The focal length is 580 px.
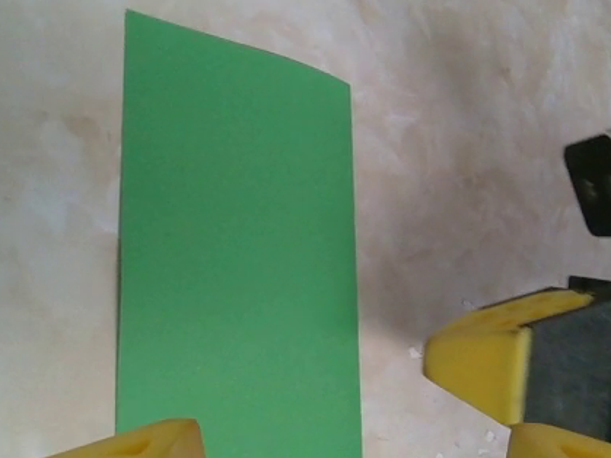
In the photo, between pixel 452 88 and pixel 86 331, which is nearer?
pixel 86 331

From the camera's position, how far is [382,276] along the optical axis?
0.254 m

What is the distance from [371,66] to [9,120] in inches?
6.16

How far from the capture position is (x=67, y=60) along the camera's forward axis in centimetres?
17.0

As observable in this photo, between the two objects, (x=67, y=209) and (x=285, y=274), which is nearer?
(x=67, y=209)

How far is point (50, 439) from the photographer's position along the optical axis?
0.514 ft

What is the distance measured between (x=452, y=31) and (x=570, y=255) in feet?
0.610

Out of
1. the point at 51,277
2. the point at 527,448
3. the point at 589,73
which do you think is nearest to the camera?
the point at 527,448

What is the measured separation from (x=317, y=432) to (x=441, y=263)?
110mm

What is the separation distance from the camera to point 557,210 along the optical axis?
0.385 meters

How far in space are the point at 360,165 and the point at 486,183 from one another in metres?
0.107

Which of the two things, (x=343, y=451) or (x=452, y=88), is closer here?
(x=343, y=451)

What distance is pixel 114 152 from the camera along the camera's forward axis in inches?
6.96

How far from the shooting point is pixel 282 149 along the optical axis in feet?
0.726

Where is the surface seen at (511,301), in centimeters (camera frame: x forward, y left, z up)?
(22.9, -8.4, -3.0)

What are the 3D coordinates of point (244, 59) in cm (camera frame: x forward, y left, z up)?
(21.3, 2.2, 6.2)

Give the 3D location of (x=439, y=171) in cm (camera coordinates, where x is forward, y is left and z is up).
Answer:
(29.1, -6.9, 3.0)

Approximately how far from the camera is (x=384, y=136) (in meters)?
0.264

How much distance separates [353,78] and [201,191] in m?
0.096

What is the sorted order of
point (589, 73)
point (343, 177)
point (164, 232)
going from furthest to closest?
point (589, 73)
point (343, 177)
point (164, 232)

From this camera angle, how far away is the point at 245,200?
20.8 cm

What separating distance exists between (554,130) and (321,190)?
0.240 m

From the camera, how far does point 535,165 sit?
36.8 cm
